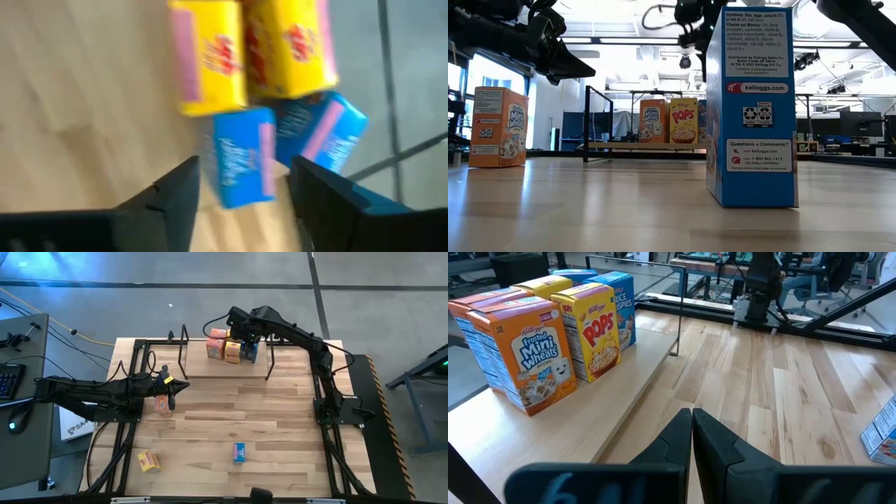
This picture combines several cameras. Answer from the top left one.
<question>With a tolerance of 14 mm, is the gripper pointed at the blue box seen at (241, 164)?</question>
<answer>No</answer>
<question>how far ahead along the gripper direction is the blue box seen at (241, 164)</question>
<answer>44 mm</answer>
